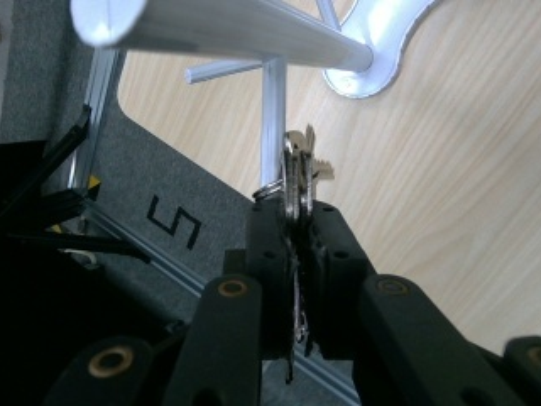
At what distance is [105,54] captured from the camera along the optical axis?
3.710ft

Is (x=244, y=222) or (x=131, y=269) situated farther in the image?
(x=131, y=269)

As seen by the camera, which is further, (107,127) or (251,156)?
(107,127)

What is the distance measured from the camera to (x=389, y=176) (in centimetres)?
30.6

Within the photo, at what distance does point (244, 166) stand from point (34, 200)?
45.76 inches

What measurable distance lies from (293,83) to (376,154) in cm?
9.2

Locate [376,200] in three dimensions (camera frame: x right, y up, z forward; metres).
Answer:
(0.090, 0.002, 0.316)

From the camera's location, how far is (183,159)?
3.746 ft

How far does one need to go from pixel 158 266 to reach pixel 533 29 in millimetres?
1264

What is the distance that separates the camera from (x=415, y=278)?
1.062ft

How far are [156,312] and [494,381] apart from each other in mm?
1480

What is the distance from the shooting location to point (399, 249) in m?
0.32

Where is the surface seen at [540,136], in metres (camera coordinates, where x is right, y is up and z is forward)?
(0.188, 0.047, 0.260)

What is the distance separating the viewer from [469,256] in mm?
301

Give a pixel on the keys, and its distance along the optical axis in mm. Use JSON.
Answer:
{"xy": [296, 173], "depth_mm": 98}

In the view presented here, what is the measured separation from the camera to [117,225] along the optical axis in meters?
1.32

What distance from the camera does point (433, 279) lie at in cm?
31.8

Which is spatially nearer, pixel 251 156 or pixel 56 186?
pixel 251 156
